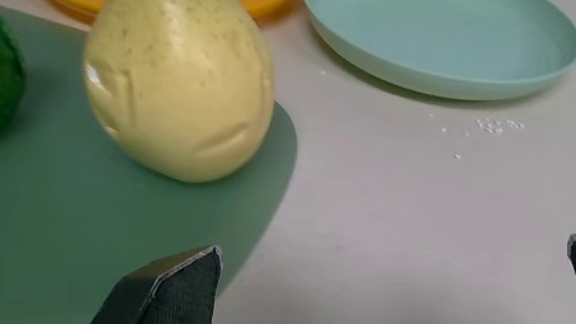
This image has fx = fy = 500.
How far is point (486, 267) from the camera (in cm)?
21.4
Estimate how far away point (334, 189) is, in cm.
23.5
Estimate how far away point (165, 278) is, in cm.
7.6
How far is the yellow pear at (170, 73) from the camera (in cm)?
19.1
